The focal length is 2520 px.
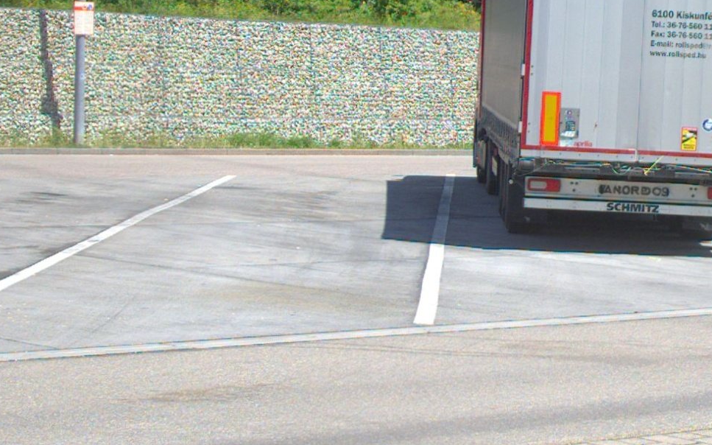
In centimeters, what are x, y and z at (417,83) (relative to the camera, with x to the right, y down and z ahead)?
(132, -300, 5469)

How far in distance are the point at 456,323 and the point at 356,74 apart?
34.6m

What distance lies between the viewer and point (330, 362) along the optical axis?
15.9 metres

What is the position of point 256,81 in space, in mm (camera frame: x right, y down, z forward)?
(-2028, -2873, 51763)

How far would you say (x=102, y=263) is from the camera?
23.2 meters

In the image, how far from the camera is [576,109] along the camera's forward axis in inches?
1044

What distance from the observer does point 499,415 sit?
12848 mm

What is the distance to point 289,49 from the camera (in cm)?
5252

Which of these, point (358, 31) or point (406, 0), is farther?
point (406, 0)

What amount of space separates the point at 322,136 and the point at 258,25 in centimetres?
266

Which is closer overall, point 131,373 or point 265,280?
point 131,373

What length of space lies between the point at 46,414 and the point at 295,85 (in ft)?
130

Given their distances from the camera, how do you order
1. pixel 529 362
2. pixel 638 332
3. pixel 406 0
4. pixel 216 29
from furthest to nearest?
1. pixel 406 0
2. pixel 216 29
3. pixel 638 332
4. pixel 529 362

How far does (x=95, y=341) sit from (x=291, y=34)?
35609 mm

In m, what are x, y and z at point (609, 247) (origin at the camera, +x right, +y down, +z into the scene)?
(2.75, 0.27, 27.33)

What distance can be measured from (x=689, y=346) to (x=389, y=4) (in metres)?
40.6

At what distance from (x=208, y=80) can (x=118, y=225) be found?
75.9 ft

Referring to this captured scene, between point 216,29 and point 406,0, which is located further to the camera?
point 406,0

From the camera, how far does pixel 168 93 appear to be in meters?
50.2

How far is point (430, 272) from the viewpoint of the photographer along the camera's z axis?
77.4ft

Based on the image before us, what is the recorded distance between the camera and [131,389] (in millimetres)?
14188

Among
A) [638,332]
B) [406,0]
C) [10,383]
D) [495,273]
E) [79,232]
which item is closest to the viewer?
[10,383]

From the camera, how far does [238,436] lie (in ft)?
38.9
